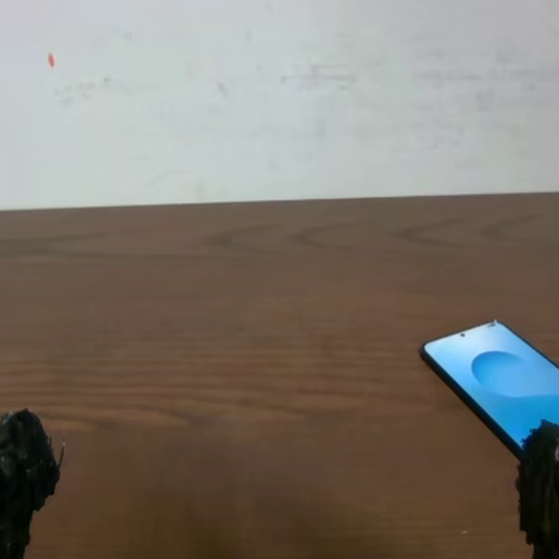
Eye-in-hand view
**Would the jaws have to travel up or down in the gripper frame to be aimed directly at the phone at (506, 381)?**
down

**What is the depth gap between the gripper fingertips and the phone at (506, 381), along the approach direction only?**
20.0 centimeters

